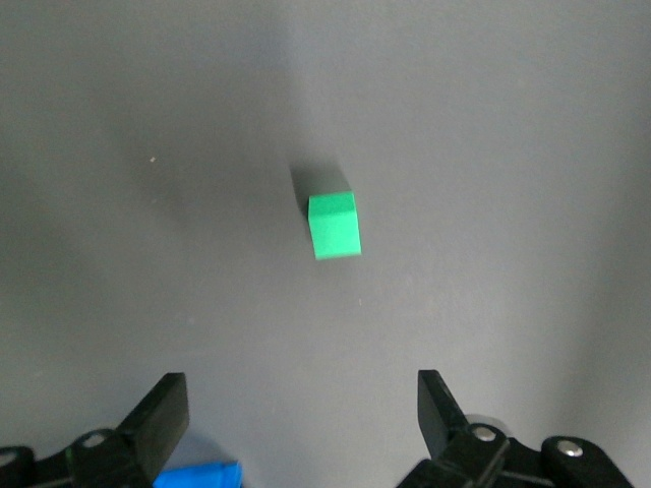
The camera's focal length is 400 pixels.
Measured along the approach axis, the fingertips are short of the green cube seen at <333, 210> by 135 millimeters.
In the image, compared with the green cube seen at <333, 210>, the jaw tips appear lower.
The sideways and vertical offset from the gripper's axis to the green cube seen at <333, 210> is 13 millimeters right and 78 millimeters up.
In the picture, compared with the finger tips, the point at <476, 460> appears lower.
